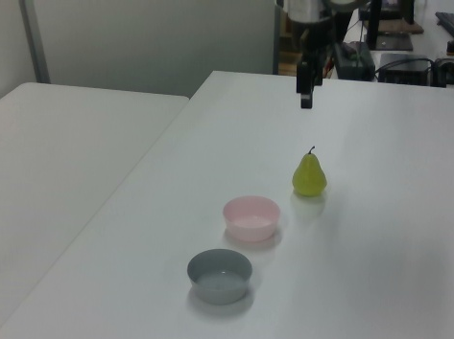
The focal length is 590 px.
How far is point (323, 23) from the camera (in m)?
1.053
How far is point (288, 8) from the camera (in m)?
1.048
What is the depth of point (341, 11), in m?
0.925
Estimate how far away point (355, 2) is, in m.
0.894
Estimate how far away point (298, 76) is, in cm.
107.9
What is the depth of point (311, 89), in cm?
110.4
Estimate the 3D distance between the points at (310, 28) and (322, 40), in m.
0.035
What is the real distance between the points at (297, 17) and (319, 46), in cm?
6.9
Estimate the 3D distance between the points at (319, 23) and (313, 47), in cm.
4.3
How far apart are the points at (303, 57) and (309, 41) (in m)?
0.033
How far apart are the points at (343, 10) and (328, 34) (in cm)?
14.7
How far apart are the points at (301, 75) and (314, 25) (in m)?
0.090
